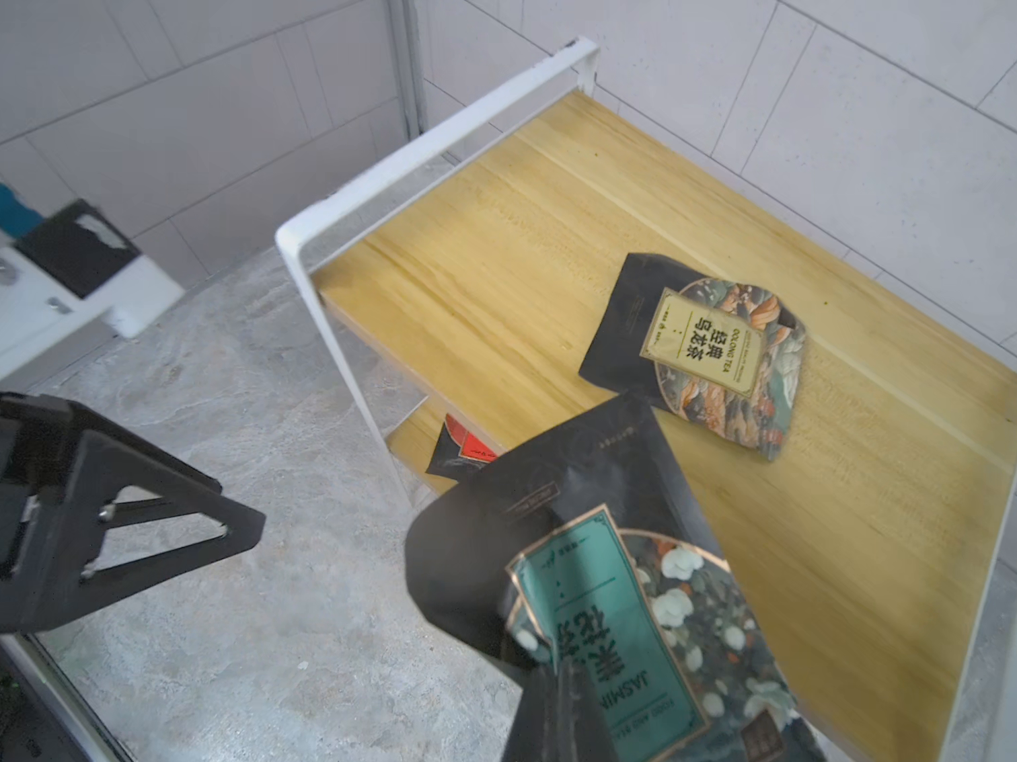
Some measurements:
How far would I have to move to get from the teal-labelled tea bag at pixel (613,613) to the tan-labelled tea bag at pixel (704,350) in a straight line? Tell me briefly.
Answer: Looks like 0.133 metres.
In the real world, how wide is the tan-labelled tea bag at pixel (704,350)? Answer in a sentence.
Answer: I'd put it at 0.089 metres.
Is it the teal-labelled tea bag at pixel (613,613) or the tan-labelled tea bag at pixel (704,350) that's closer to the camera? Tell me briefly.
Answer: Going with the teal-labelled tea bag.
